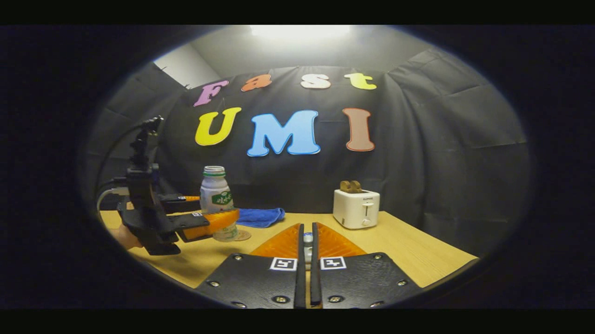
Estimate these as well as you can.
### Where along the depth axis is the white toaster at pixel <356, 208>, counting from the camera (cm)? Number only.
44.3

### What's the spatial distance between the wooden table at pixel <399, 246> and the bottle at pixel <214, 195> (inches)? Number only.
19.3

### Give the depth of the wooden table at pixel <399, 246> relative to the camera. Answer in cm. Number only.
27.1

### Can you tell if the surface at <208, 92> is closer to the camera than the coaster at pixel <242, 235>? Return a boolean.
false

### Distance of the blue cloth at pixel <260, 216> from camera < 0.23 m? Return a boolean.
false

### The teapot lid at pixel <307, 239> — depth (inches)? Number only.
4.3

